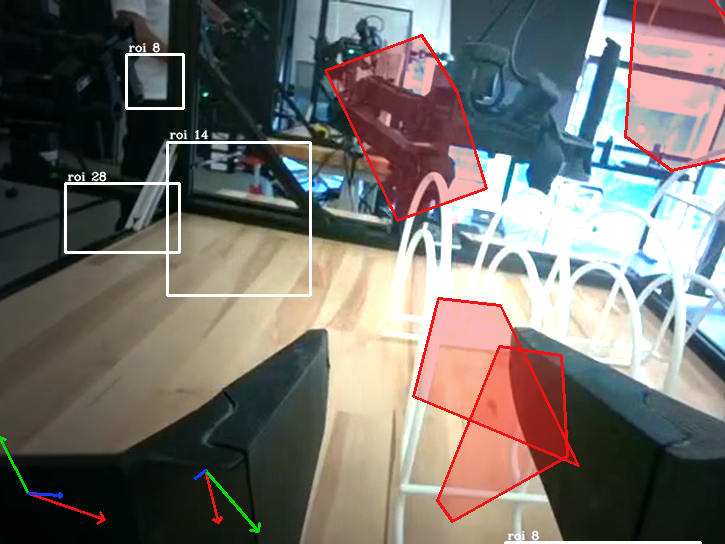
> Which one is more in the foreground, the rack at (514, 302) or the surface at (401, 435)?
the surface at (401, 435)
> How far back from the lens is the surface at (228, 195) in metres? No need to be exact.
around 0.81m
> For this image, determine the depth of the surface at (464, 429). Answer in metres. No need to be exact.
around 0.37m
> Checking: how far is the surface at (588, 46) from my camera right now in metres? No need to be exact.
around 3.62m
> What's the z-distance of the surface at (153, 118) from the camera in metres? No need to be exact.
around 0.76m
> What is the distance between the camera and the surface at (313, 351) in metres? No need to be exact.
around 0.09m
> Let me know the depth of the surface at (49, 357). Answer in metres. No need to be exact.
around 0.37m
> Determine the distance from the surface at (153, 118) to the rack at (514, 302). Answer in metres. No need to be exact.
around 0.60m
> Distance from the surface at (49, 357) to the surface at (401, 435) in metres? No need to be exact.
around 0.27m
